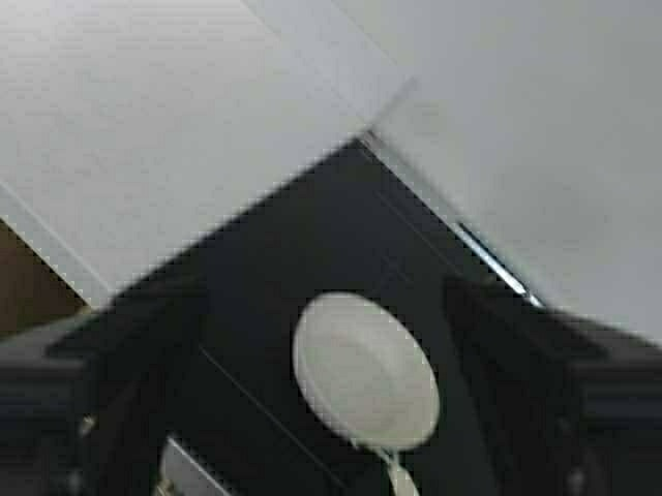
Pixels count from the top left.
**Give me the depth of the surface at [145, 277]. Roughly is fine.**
around 0.54 m

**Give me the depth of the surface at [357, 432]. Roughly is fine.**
around 0.57 m

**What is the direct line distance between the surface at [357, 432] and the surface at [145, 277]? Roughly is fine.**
around 0.21 m

